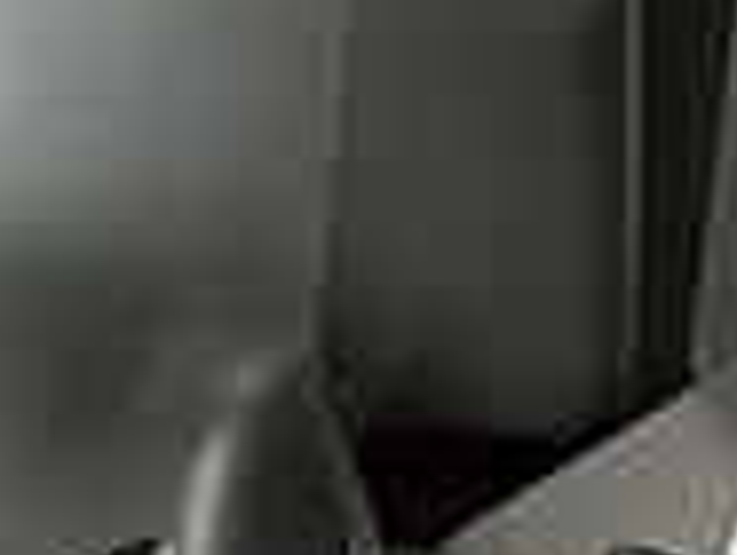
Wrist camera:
Of pixel <376, 130> and pixel <273, 479>, the more remote from the camera is pixel <376, 130>.
For pixel <645, 59> versus pixel <590, 463>, closer to the camera is pixel <590, 463>.
The 3D distance between pixel <645, 59> and pixel <463, 424> comes to 18.8 cm.
The distance from the camera to pixel <106, 495> is 18.7 cm.
Along the camera's viewing axis, pixel <423, 99> is 28.0 cm out.
The camera is separated from pixel <463, 424> by 29.1 cm.
Pixel <376, 130> lies at a distance from pixel <106, 495> of about 15.8 cm.
